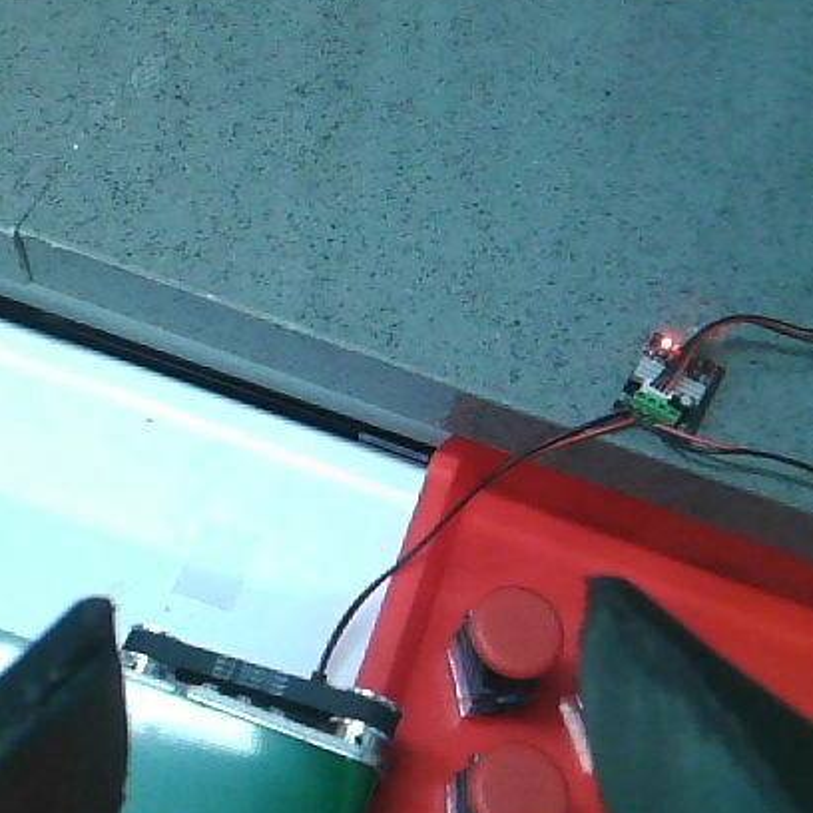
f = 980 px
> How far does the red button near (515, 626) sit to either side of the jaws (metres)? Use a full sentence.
The left-right offset of the red button near (515, 626) with respect to the end effector is 0.064 metres right.
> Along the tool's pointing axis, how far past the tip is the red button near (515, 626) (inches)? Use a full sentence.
The red button near (515, 626) lies ahead of the gripper tips, along the gripper axis, by 9.4 inches.
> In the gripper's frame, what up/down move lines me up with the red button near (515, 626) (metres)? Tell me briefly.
Go 0.153 metres down.
